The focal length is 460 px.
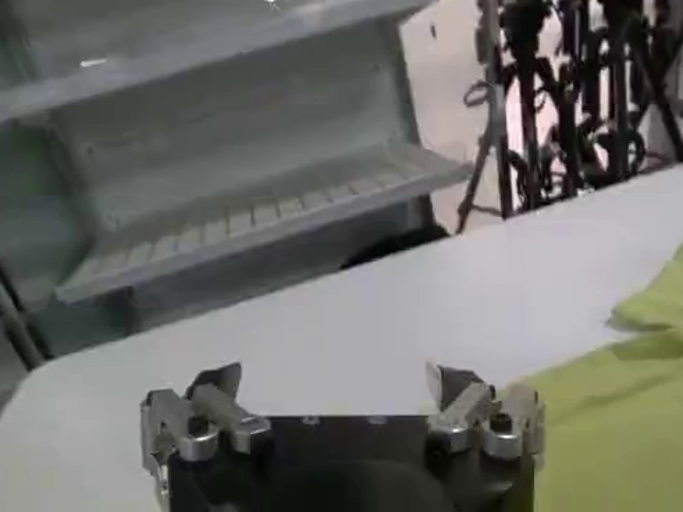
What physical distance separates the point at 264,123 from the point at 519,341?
1.02m

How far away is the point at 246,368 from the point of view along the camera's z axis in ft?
1.31

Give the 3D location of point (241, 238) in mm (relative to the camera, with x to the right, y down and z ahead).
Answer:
(-208, -36, 935)

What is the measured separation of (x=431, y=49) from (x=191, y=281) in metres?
0.92

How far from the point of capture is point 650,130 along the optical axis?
1.47m

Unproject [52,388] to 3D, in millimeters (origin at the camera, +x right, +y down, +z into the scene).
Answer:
(-291, 133, 436)

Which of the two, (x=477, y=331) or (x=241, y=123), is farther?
(x=241, y=123)

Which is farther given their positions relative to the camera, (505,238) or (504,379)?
(505,238)

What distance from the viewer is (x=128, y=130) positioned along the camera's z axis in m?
1.14

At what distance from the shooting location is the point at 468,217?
147.1cm

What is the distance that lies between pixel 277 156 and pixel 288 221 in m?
0.37

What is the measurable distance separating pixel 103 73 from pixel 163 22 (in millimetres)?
422

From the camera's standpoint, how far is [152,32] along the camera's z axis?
1.11m

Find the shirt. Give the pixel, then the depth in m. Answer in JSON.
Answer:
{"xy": [654, 376], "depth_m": 0.297}

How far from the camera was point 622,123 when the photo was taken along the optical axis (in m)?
1.20

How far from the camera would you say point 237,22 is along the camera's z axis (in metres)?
1.14

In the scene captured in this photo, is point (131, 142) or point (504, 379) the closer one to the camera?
point (504, 379)

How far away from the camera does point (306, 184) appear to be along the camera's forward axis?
3.767 ft
